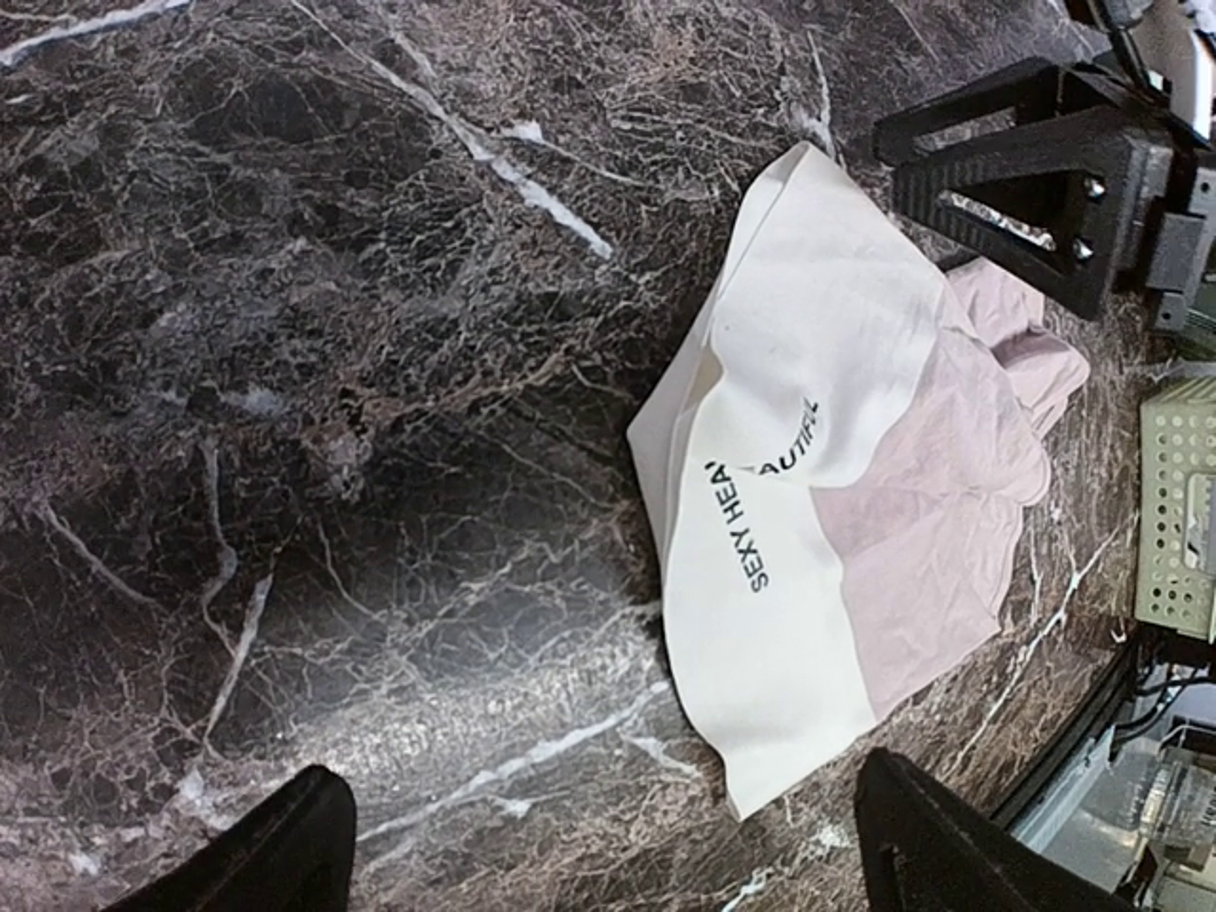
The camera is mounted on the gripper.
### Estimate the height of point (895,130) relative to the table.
2.5 cm

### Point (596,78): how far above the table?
0.0 cm

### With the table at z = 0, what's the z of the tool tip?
7.6 cm

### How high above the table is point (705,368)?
1.7 cm

